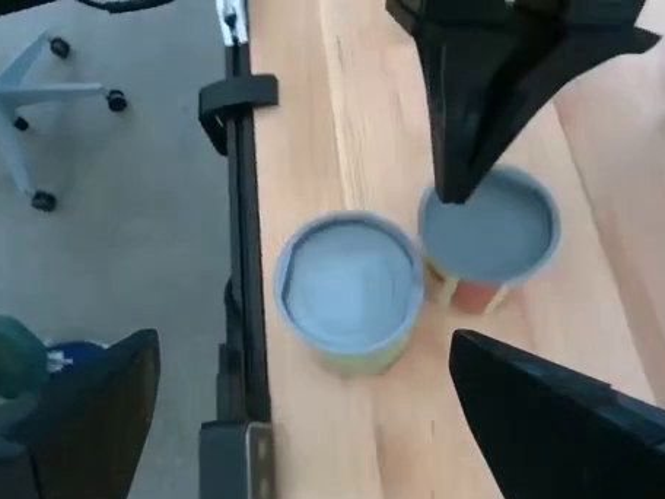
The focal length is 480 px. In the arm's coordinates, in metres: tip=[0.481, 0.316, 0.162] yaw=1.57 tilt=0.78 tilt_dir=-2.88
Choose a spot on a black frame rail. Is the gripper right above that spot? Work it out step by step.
Black frame rail: at (238, 219)
Where the gripper would land: (363, 411)
Offset right in the picture ≈ -0.073 m
Offset up in the picture ≈ 0.126 m
Picture right, in the arm's axes = (cos(yaw), sin(yaw)) = (cos(1.57), sin(1.57)) = (0.001, 1.000)
Picture up, in the arm's axes = (-sin(yaw), cos(yaw)) = (-1.000, 0.001)
Move = offset right × picture right + offset up × picture up = -0.073 × (0.001, 1.000) + 0.126 × (-1.000, 0.001) = (-0.126, -0.073) m
Goal = tip + move = (0.481, 0.316) + (-0.126, -0.073) = (0.355, 0.243) m
Length of the move = √((-0.126)² + (-0.073)²) = 0.146 m
Lined up (within 0.02 m)? 0.146 ≥ 0.02, so no
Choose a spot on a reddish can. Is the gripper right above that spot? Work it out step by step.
Reddish can: at (446, 219)
Where the gripper would land: (363, 411)
Offset right in the picture ≈ 0.051 m
Offset up in the picture ≈ 0.084 m
Picture right, in the arm's axes = (cos(yaw), sin(yaw)) = (cos(1.57), sin(1.57)) = (0.001, 1.000)
Picture up, in the arm's axes = (-sin(yaw), cos(yaw)) = (-1.000, 0.001)
Move = offset right × picture right + offset up × picture up = 0.051 × (0.001, 1.000) + 0.084 × (-1.000, 0.001) = (-0.084, 0.051) m
Goal = tip + move = (0.481, 0.316) + (-0.084, 0.051) = (0.397, 0.367) m
Length of the move = √((-0.084)² + 0.051²) = 0.098 m
Lined up (within 0.02 m)? 0.098 ≥ 0.02, so no
